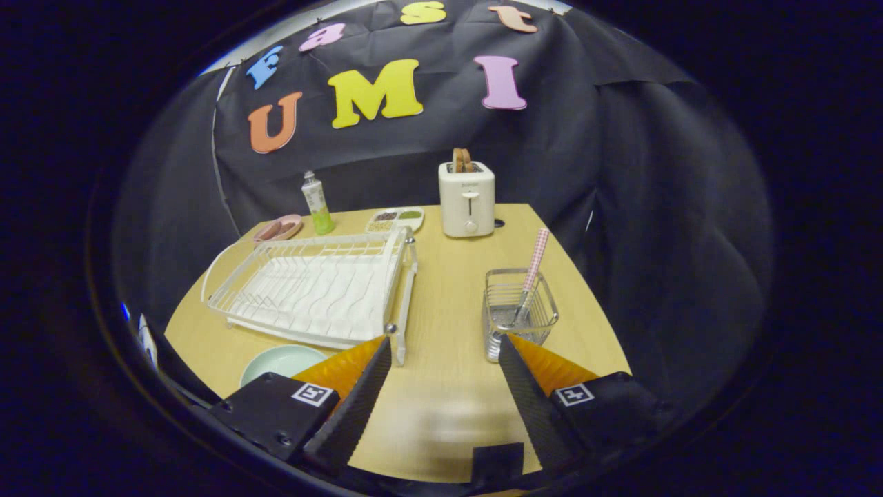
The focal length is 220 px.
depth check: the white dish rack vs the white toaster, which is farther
white toaster
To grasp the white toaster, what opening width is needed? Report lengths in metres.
0.116
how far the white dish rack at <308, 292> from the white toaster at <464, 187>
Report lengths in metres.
0.390
